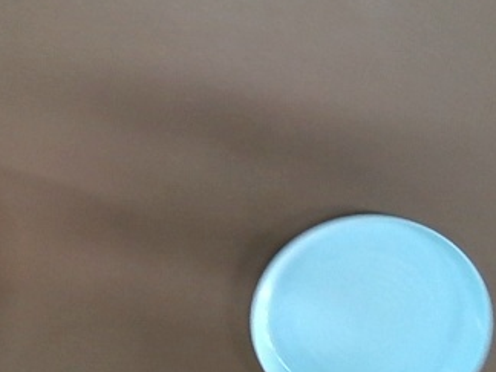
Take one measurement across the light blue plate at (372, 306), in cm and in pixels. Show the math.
Physical size ≈ 18.8 cm
Edge pixels: (254, 292), (489, 346)
Apparent size = √((489 − 254)² + (346 − 292)²) = 241 px
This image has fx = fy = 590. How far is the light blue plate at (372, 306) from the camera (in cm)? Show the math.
Depth = focal length × physical size ÷ apparent size = 590 × 18.8 ÷ 241 = 46.0 cm
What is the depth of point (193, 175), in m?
0.477
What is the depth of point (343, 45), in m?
0.440
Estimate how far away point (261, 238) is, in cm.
48.2
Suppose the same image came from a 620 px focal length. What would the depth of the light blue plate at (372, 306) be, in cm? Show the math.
Depth = focal length × physical size ÷ apparent size = 620 × 18.8 ÷ 241 = 48.4 cm
